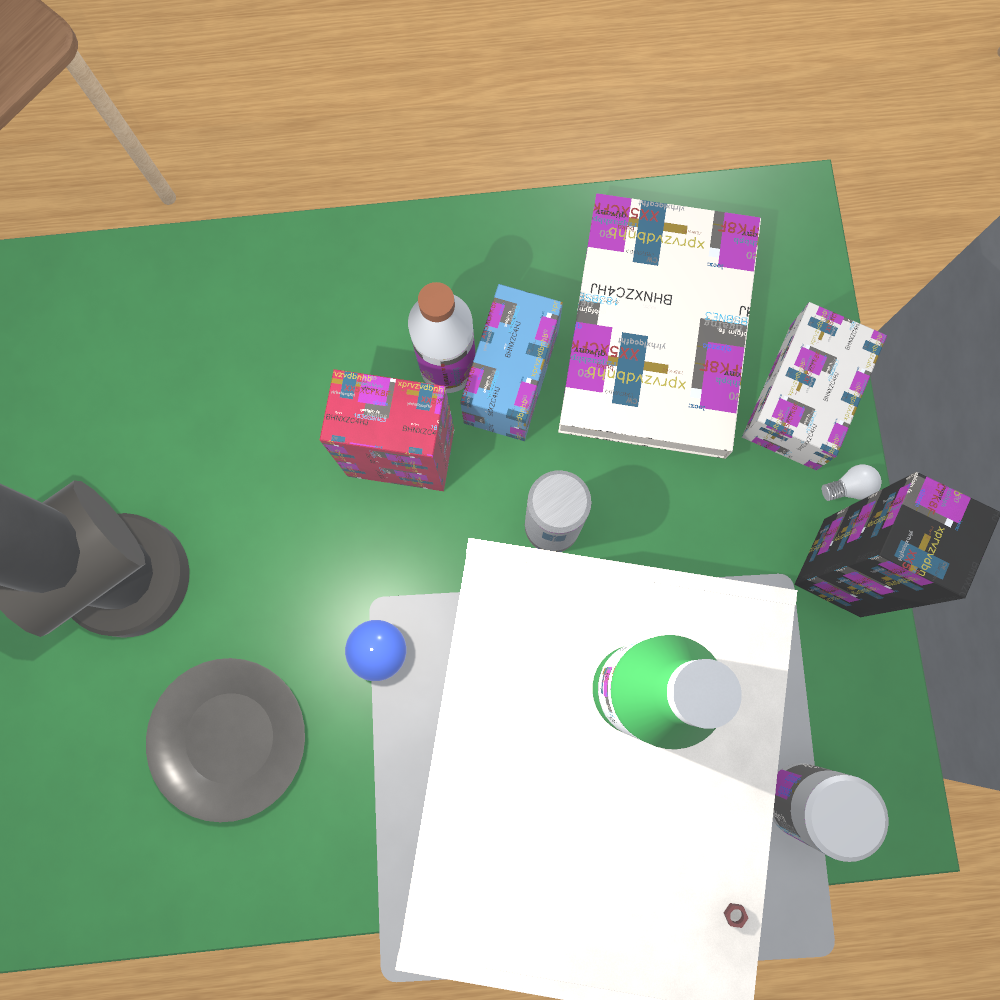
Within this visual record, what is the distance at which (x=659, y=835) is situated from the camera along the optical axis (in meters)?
0.63

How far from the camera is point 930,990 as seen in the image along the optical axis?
5.119 feet

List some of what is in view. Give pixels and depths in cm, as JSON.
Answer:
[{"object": "book", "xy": [661, 326], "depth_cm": 92.9}]

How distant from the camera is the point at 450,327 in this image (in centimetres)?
81.3

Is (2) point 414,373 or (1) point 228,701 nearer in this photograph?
(1) point 228,701

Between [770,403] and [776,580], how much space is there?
16.9 centimetres

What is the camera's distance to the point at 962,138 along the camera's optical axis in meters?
1.84

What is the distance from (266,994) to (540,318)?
4.144ft

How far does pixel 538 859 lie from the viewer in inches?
24.66

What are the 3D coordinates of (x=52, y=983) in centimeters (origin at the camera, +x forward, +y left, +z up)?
(157.1, 73.4, -79.3)

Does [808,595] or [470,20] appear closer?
[808,595]

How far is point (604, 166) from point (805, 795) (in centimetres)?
138.2

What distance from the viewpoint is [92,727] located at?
89.1 centimetres

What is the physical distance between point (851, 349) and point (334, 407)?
0.48 metres

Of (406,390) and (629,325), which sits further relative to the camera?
(629,325)

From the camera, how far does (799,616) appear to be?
2.973 feet

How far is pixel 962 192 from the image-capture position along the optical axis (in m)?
1.82

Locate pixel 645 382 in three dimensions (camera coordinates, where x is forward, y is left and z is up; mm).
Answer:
(919, -140, 113)
